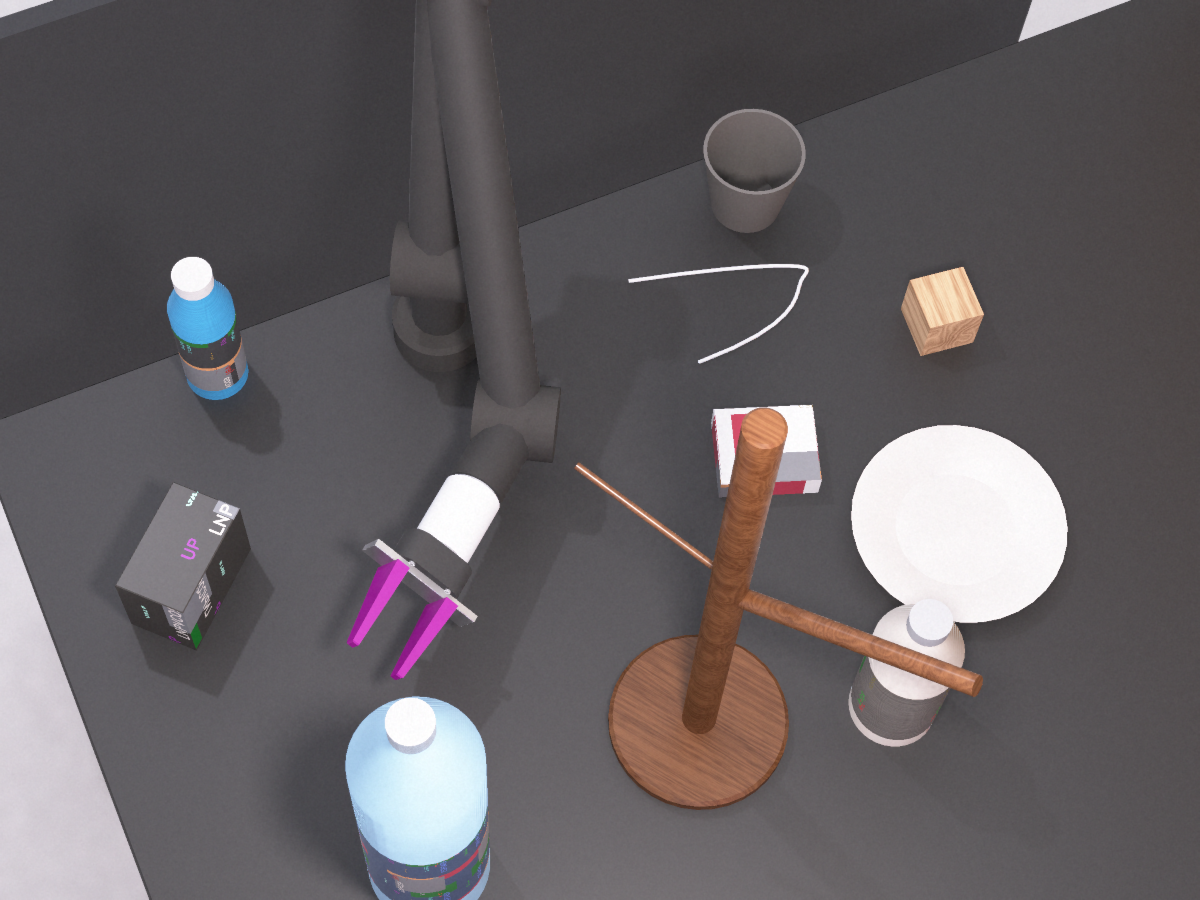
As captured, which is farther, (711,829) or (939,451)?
(939,451)

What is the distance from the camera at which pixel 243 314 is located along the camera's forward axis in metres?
2.255

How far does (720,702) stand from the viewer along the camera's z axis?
1.564 metres

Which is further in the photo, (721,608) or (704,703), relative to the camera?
(704,703)

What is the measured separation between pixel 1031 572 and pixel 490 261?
1.580 ft

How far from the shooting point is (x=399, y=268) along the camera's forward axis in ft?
5.368

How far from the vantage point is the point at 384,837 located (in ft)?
4.491

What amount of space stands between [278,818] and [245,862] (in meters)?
0.039

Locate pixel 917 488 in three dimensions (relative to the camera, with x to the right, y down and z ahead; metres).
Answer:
(0.250, 0.030, 1.710)

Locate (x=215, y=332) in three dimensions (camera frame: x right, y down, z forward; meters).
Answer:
(-0.290, -0.089, 1.638)

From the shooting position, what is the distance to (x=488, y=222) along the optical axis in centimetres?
157.1

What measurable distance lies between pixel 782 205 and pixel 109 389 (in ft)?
1.861

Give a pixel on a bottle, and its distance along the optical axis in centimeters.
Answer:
[206,331], 163.2 centimeters

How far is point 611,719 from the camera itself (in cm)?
160.8

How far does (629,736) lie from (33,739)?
116.7cm

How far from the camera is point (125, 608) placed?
1613mm

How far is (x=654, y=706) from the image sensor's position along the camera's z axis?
1612mm

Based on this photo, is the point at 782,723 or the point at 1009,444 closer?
the point at 782,723
